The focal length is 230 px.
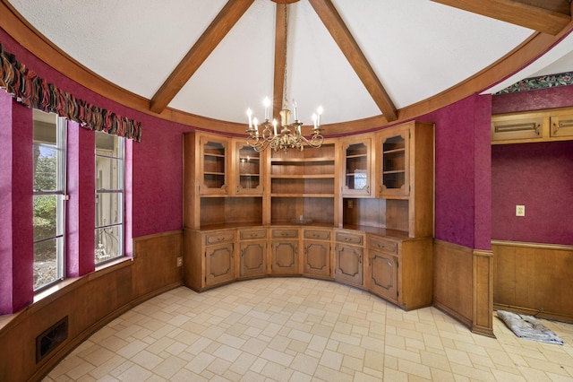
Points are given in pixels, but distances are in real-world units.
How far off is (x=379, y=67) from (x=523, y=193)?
2310 millimetres

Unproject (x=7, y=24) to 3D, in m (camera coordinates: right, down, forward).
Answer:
(-1.85, -1.10, 1.52)

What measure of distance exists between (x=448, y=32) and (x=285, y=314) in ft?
11.0

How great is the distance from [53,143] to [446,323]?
438cm

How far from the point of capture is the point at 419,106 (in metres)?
3.09

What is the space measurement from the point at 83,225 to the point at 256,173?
91.2 inches

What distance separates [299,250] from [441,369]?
227cm

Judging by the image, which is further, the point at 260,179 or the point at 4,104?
the point at 260,179

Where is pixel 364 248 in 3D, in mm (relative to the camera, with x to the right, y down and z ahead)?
(1136, 837, 3324)

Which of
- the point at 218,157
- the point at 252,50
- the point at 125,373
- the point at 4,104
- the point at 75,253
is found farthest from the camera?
the point at 218,157

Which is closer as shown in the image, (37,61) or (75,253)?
(37,61)

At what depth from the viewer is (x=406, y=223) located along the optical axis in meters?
3.33

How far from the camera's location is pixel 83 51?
2043mm

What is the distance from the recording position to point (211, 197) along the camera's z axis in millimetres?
3854

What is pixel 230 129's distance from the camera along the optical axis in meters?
3.91

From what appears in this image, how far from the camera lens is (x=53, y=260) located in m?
2.10

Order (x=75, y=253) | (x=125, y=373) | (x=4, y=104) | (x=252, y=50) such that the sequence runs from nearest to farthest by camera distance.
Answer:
(x=4, y=104)
(x=125, y=373)
(x=75, y=253)
(x=252, y=50)

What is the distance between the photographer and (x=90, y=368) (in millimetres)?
1886

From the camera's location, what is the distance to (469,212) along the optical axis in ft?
8.14

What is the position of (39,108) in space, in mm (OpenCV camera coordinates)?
(-1861, -625, 1729)

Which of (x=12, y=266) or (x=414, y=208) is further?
(x=414, y=208)

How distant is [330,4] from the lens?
2139 mm

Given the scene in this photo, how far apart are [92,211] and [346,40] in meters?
3.18
